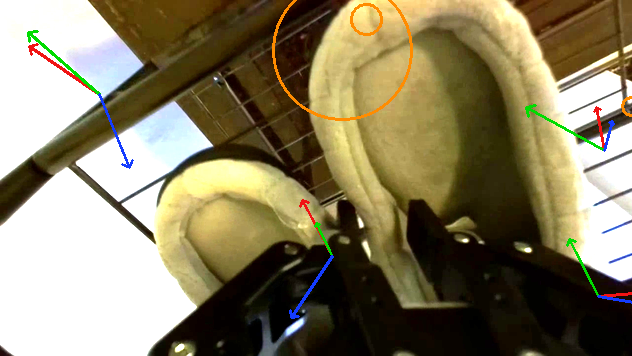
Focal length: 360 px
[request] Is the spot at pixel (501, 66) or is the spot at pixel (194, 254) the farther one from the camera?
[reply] The spot at pixel (194, 254)
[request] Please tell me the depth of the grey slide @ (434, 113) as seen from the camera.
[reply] 0.156m
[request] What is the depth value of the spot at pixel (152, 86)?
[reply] 0.167m
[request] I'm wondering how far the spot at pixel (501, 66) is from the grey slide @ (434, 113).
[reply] 0.032m
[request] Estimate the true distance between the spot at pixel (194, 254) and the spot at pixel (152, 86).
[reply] 0.080m
